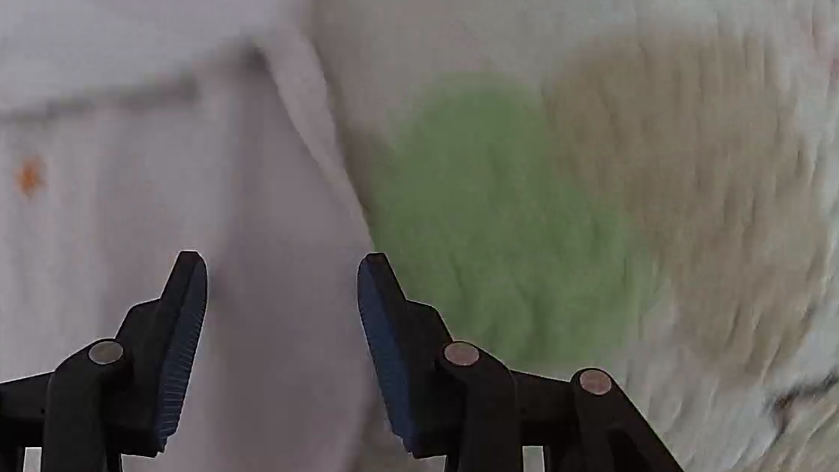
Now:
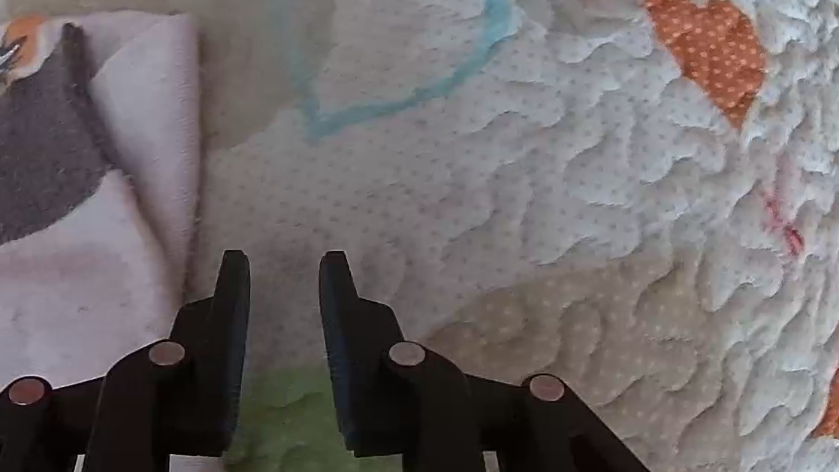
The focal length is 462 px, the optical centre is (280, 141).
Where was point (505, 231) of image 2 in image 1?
[619, 4]
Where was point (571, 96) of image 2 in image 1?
out of view
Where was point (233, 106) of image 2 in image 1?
out of view
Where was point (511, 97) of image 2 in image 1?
out of view
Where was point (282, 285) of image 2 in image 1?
[447, 23]
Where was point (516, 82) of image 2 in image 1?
out of view
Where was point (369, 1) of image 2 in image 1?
out of view
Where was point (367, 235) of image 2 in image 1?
out of view
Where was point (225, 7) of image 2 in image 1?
out of view
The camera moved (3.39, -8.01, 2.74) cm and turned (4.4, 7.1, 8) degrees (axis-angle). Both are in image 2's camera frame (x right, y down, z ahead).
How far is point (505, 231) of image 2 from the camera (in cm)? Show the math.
Match in image 1: (619, 4)
Lens distortion: too large to triangulate
Estimated depth ~ 11.9 cm
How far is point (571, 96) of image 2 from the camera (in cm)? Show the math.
Match in image 1: out of view, so can't triangulate
Estimated depth ~ 12.3 cm
